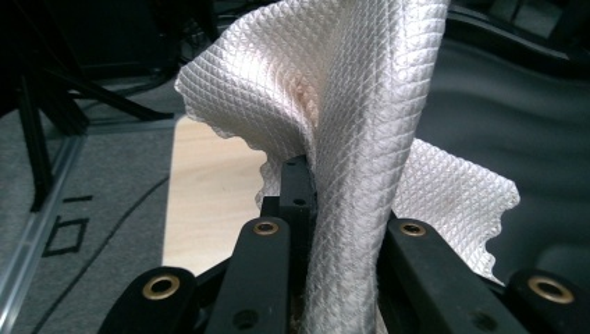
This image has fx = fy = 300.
1. Checking: how far is the surface at (370, 110) from the surface at (546, 284)? Round it.
5 centimetres.
2. Can you tell me which is farther away, the surface at (546, 284) or the surface at (198, 269)?
The surface at (198, 269).
3. Measure the straight-line distance from the surface at (39, 227) to the surface at (146, 17). Round it.
88 centimetres.
4. What's the difference between how far the surface at (91, 304) is and how far the surface at (370, 110) is from the camera? Round it.
78 centimetres.
5. What is the depth separation between the surface at (365, 305) and the surface at (146, 17), the farther of the two? Round it.
115 centimetres.
6. So how far away from us is the surface at (39, 227) in this picture? Round it.
99 centimetres.
7. Give the 3D distance separating the surface at (91, 304) and the surface at (365, 305). Round it.
105 centimetres.
